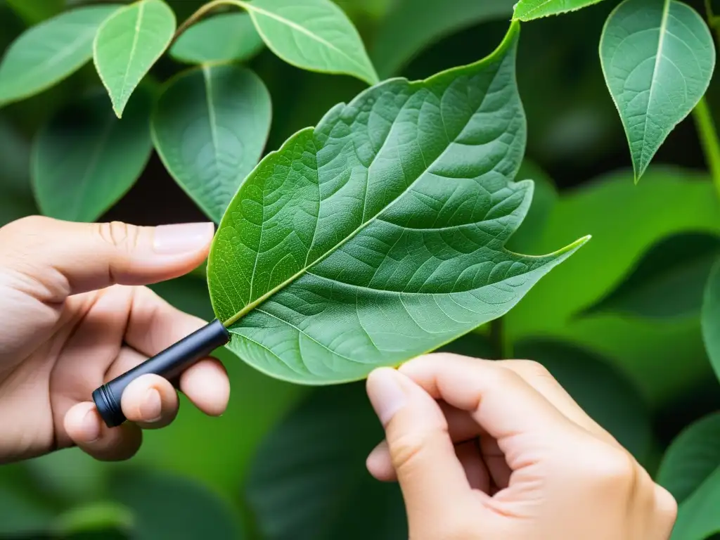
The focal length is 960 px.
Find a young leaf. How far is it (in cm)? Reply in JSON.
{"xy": [380, 228], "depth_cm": 34.3}
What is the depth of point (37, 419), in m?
0.416
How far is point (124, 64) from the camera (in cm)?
36.1
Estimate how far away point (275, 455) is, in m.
0.497
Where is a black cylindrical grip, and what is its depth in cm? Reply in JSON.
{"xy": [161, 368], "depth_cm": 35.8}
